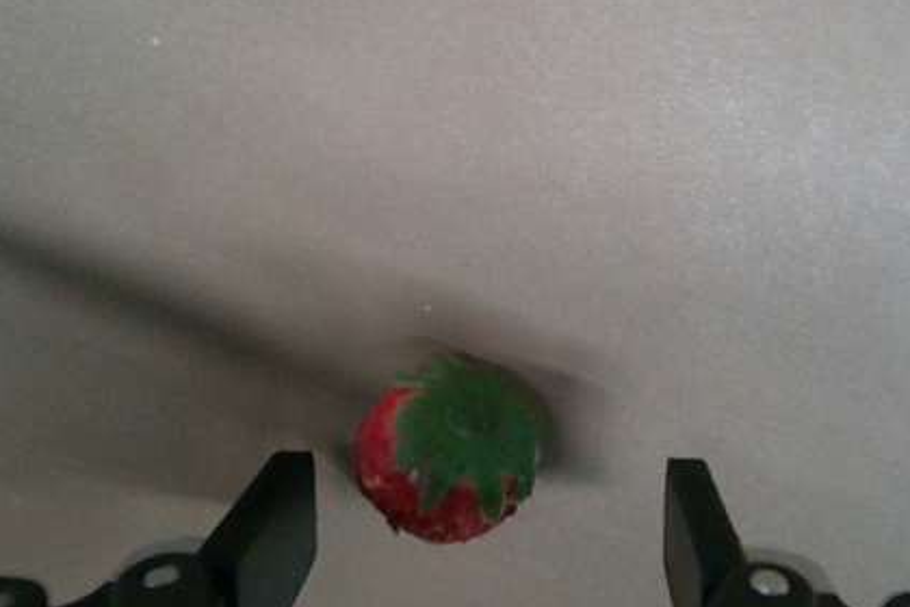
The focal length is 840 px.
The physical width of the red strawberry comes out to 0.031 meters.
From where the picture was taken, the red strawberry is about 0.141 meters away.
